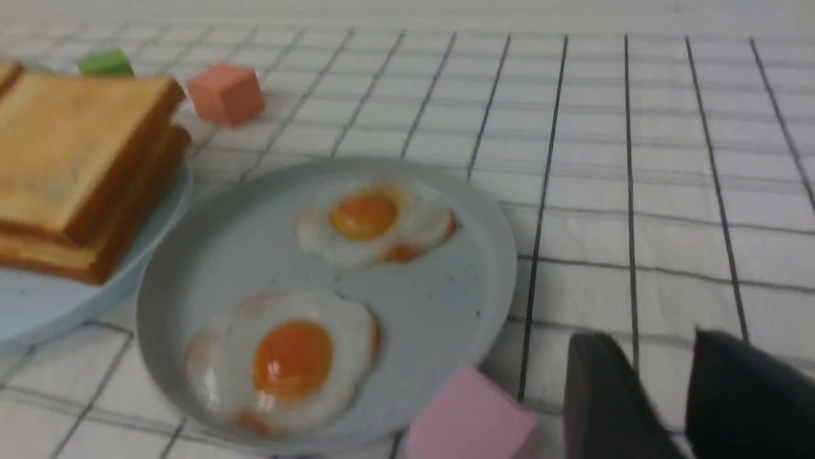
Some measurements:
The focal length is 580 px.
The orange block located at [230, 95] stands 0.031 meters high.
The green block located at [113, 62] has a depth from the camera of 0.445 meters.
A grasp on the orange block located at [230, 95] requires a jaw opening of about 0.050 meters.
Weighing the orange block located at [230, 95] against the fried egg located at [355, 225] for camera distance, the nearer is the fried egg.
